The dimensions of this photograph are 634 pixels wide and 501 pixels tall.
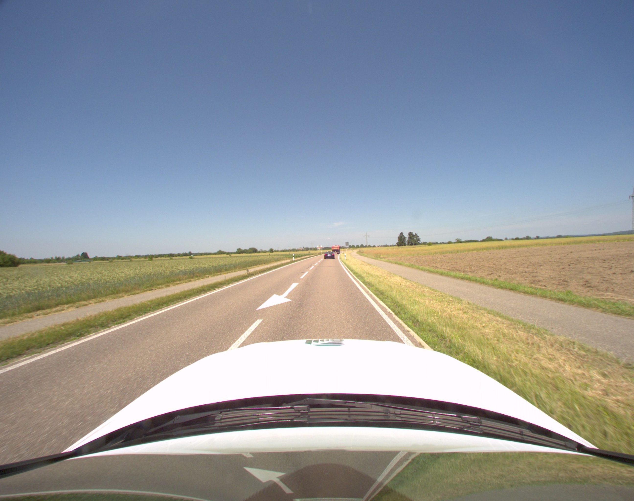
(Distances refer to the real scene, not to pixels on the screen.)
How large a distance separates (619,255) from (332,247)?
60562 millimetres

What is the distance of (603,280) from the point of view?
36.1 ft

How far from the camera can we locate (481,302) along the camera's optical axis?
7696 mm

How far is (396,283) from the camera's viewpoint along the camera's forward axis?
35.2 feet

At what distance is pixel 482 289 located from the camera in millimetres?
10083

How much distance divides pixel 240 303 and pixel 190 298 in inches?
86.0

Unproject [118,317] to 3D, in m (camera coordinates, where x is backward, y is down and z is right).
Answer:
(-5.57, 1.60, -4.76)

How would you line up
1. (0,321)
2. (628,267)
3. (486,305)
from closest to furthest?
(486,305) < (0,321) < (628,267)

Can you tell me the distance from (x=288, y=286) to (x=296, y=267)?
1137 cm

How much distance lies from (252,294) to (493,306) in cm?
771

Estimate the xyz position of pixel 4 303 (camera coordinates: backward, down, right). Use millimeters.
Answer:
(-8631, 1958, -11542)

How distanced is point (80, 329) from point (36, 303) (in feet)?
26.7

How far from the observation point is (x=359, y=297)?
755cm

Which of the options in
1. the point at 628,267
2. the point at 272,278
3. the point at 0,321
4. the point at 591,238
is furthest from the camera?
the point at 591,238

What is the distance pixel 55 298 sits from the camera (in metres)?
10.00

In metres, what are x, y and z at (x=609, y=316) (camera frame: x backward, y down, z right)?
(-5.84, 1.65, 7.09)

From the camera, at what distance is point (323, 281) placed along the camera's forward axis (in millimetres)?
11412

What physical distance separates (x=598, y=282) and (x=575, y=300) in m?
5.80

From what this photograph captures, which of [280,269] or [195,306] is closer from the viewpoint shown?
[195,306]

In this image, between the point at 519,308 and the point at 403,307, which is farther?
the point at 519,308

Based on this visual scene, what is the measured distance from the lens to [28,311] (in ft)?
29.5

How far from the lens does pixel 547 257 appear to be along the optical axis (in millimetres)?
26324

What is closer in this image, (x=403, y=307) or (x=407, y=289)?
(x=403, y=307)
